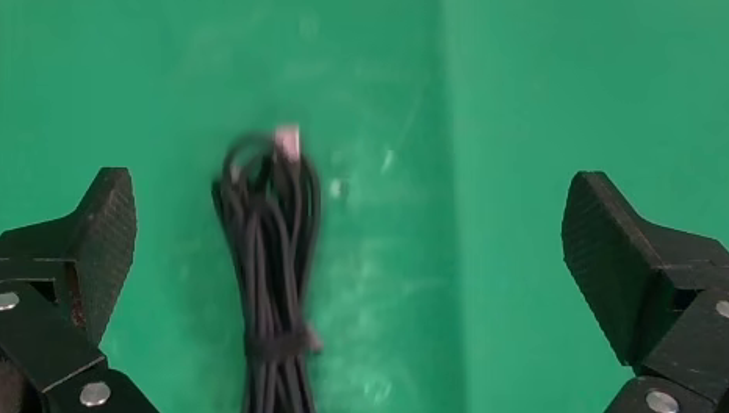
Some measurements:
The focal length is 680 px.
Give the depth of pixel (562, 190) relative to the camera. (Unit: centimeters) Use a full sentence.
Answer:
The range from the camera to pixel (562, 190) is 30.8 centimeters.
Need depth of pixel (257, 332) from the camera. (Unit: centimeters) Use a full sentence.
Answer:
From the lens, pixel (257, 332) is about 31.3 centimeters away.
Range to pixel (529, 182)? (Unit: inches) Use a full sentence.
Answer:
The estimated depth of pixel (529, 182) from the camera is 12.1 inches.
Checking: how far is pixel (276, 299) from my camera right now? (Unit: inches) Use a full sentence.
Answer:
The depth of pixel (276, 299) is 12.4 inches.
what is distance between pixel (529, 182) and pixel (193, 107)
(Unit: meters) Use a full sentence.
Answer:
Taking depth into account, pixel (529, 182) and pixel (193, 107) are 0.160 meters apart.
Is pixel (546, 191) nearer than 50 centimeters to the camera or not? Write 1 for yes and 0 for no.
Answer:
1
